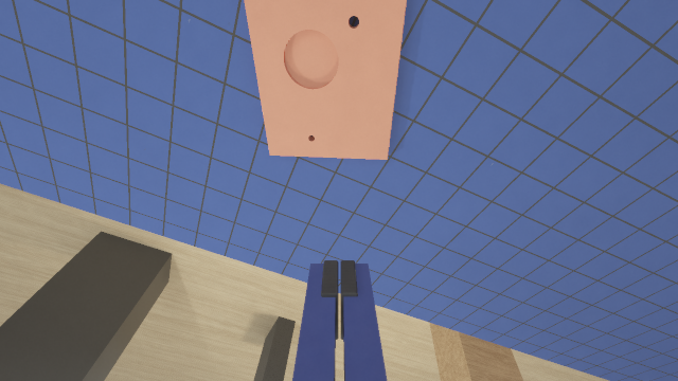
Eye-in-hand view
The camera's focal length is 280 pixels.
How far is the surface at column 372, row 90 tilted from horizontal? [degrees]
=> 0
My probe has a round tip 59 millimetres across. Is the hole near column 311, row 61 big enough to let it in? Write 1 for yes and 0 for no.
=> 0
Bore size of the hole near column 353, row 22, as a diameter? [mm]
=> 8
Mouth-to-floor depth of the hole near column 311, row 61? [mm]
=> 4
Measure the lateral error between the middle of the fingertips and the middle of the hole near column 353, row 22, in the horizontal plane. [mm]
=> 86
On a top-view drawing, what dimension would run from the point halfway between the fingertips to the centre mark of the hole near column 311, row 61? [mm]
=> 68
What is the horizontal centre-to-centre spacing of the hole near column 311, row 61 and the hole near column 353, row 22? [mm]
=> 40
